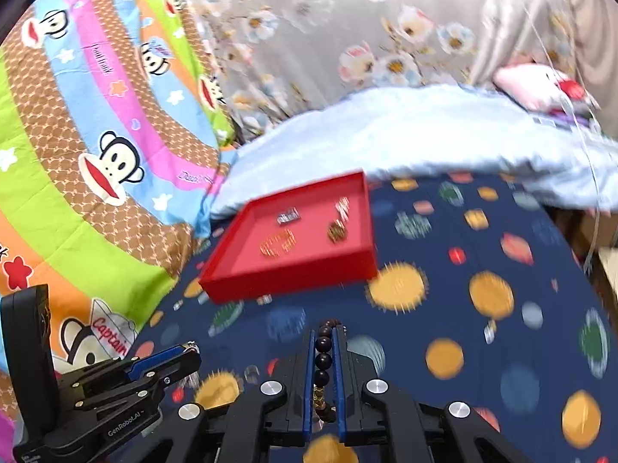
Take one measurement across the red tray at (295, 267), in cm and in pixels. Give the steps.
Physical size ≈ 25.0 cm
Edges: (215, 249), (371, 224)
Size in the image = √((371 − 215)² + (249 − 224)²) = 158 px
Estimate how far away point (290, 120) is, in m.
1.090
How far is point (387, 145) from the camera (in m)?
0.555
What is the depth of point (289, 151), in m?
0.740
